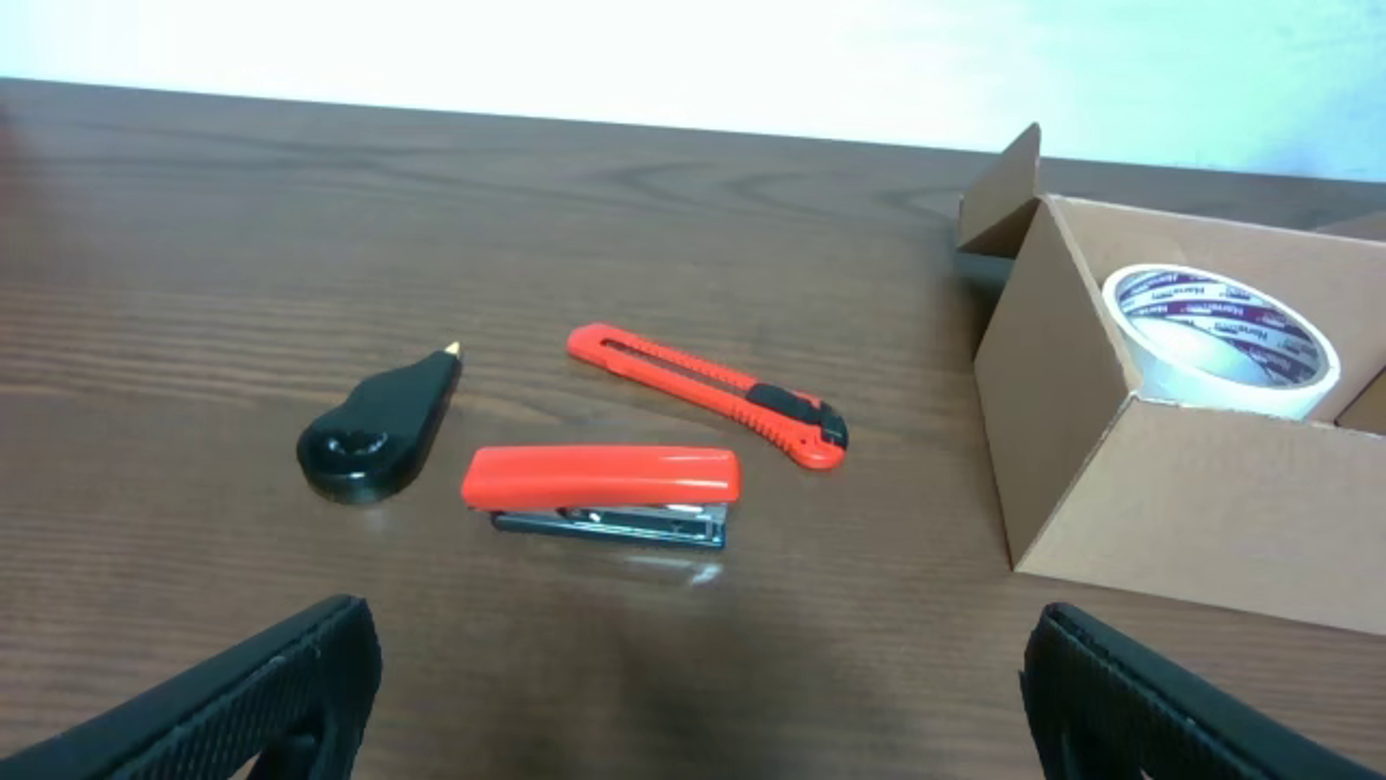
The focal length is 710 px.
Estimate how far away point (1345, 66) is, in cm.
55.3
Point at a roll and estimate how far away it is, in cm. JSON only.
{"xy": [1228, 354], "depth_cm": 28.6}
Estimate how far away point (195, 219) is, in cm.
43.0
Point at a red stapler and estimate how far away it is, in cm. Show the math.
Location: (618, 490)
Endpoints: (464, 480), (734, 500)
Apparent size = √((734 - 464)² + (500 - 480)²) = 271 px
Real size ≈ 10.0 cm
Depth = focal length × real size / apparent size = 710 × 10.0 / 271 = 26.2 cm
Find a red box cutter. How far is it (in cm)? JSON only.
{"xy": [787, 414], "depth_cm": 32.0}
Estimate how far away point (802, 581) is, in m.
0.27
